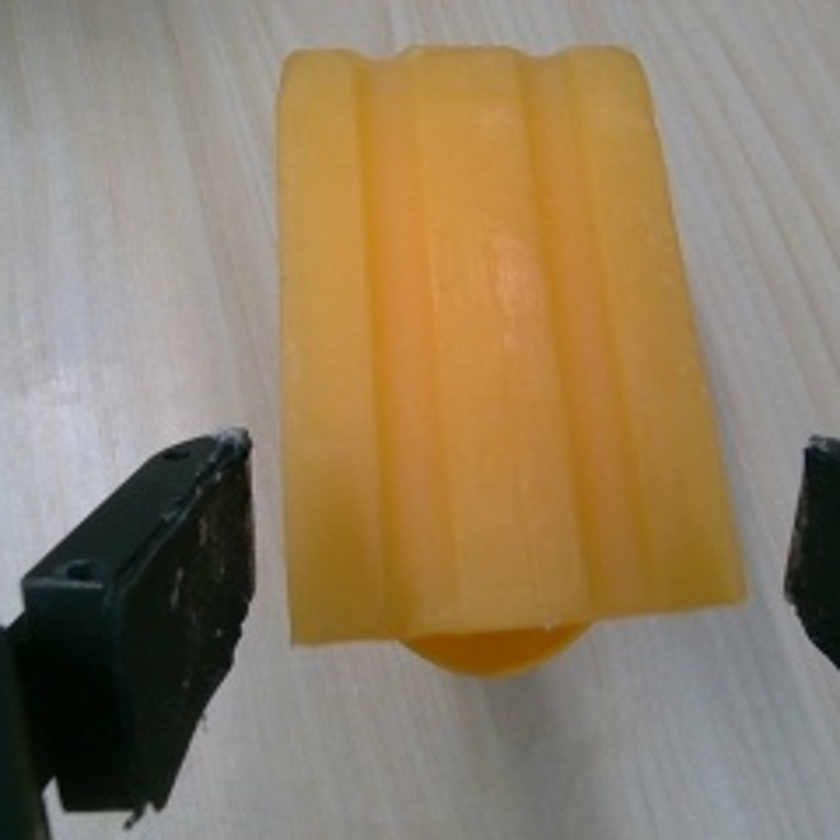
**I'm curious how wide the yellow soap bar @ x=505, y=502 is. [cm]**
6.9 centimeters

**Quick one: depth of the yellow soap bar @ x=505, y=502? [cm]**
12.0 centimeters

